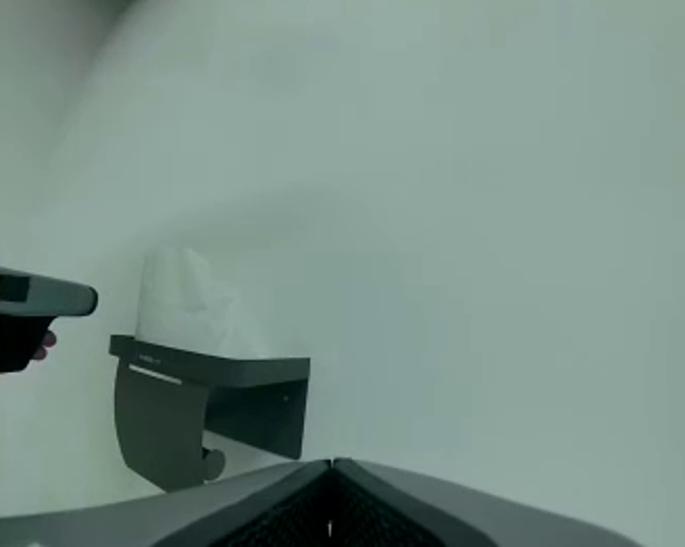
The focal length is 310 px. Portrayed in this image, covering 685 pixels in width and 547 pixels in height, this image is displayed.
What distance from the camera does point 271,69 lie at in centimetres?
45.3

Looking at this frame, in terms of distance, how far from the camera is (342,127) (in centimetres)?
36.4

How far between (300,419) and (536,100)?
0.410 m

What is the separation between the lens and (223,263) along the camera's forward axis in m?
0.387

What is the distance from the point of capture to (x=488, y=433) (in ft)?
0.758

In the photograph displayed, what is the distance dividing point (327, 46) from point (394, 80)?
14.2cm

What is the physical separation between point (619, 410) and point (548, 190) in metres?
0.200

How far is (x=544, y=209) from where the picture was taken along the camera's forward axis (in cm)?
25.6

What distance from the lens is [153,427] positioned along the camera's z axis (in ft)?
0.801

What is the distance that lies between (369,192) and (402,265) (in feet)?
0.292

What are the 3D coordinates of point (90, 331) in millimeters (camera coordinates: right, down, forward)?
(-482, 100, 498)

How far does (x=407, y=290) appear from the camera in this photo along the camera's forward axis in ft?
0.951

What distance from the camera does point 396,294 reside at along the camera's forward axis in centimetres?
29.3

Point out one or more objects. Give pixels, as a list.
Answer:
- roll (186, 306)

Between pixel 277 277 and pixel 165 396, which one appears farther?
pixel 277 277

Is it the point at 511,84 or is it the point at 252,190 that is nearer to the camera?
the point at 511,84

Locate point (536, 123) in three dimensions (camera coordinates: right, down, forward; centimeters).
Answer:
(19.2, -15.4, 27.6)

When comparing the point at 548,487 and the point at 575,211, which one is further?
the point at 575,211
